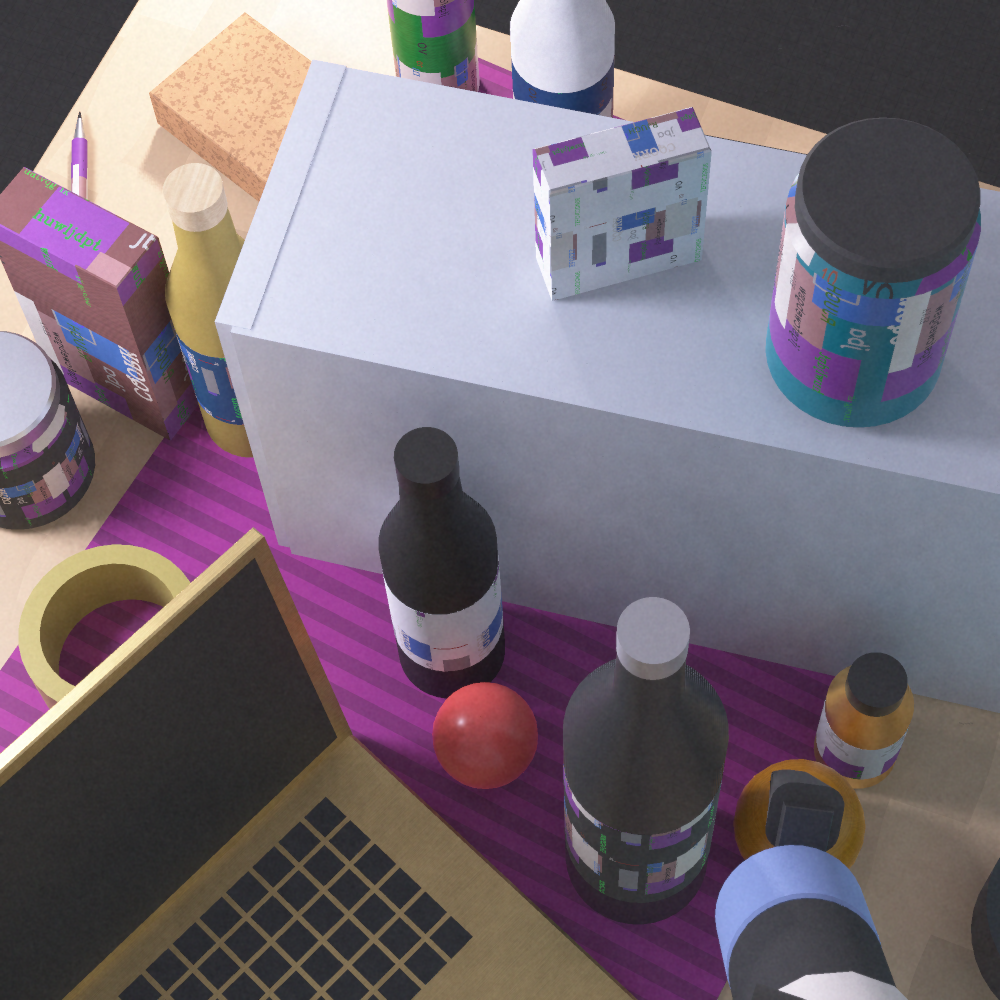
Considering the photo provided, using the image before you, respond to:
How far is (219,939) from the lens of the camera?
1131 millimetres

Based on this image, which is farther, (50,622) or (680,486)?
(50,622)

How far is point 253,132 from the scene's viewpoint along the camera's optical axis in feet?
4.395

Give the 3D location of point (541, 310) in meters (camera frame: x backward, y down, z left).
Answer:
(-1.026, -0.090, -0.020)

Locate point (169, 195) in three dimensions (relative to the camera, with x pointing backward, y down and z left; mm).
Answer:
(-1080, -152, 165)

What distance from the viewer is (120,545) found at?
1.197m

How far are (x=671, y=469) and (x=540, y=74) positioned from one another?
0.308 m

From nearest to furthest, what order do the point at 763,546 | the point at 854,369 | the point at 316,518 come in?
the point at 854,369
the point at 763,546
the point at 316,518

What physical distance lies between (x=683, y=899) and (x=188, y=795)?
0.262 metres

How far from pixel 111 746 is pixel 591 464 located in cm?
26.5

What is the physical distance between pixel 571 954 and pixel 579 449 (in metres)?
0.272

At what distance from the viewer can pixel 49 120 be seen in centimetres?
217.2

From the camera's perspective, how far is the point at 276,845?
3.782 feet

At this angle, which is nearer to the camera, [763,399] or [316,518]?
[763,399]

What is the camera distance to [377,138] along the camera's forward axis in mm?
1075

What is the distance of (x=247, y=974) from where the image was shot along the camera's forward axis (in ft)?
3.680

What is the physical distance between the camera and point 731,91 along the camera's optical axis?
2160 mm

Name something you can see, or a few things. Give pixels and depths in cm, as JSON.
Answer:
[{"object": "box", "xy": [621, 202], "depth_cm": 97.2}, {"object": "ball", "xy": [485, 735], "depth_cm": 113.1}]
